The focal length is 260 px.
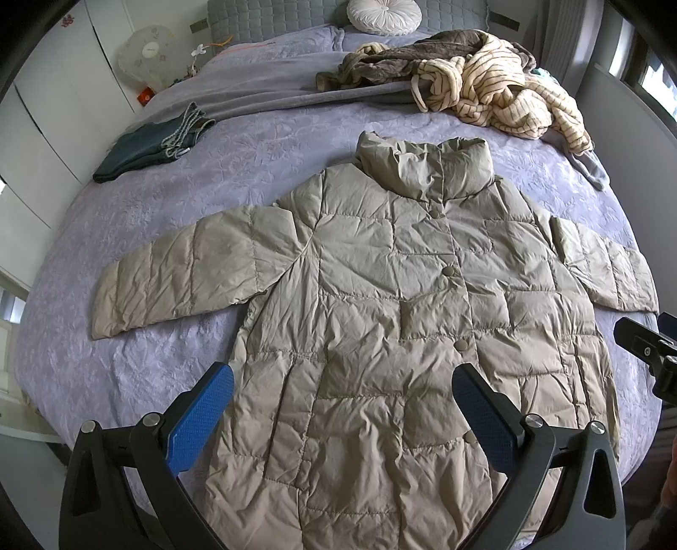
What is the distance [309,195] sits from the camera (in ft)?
1.165

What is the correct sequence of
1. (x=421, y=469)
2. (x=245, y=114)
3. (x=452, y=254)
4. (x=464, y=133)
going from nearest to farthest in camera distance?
1. (x=421, y=469)
2. (x=452, y=254)
3. (x=464, y=133)
4. (x=245, y=114)

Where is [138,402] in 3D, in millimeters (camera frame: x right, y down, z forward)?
(-270, 152, 255)

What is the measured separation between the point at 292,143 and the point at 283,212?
0.220 m

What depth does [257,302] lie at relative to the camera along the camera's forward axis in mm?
312

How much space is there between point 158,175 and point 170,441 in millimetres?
629

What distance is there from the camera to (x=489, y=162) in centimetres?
33.4

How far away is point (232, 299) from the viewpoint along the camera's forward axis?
29.3cm

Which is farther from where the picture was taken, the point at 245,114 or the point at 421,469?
the point at 245,114

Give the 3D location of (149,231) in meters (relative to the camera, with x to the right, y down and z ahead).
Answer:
(-0.347, -0.107, 0.387)

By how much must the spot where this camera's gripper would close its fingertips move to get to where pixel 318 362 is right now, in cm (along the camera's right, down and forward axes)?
(-2.0, 4.2, 13.6)

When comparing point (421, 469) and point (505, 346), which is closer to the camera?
point (421, 469)

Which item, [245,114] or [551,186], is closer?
[551,186]

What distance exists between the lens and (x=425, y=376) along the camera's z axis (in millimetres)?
239

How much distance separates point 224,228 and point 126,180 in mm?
477

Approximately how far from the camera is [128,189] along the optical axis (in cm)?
46.4

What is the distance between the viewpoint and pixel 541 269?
287 mm

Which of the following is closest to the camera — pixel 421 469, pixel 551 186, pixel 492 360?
pixel 421 469

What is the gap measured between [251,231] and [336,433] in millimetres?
270

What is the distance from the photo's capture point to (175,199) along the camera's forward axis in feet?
1.366

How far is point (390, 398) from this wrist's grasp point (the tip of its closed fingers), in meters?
0.134

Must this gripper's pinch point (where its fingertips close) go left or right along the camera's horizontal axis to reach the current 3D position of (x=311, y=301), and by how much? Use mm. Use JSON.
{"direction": "left", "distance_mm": 30}

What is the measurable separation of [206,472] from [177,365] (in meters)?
0.141

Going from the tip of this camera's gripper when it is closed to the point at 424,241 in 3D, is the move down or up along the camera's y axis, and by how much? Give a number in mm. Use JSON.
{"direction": "up", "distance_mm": 98}

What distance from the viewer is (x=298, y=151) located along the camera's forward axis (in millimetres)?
452

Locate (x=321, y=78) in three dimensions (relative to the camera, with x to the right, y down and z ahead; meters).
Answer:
(-0.044, -0.560, 0.530)

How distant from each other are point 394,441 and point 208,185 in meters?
0.496
